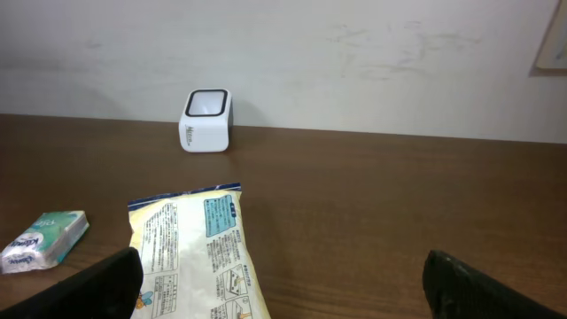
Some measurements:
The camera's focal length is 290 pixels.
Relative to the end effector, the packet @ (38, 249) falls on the left.
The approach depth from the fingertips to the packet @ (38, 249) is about 15.0 cm.
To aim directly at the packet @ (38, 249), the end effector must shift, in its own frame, down.
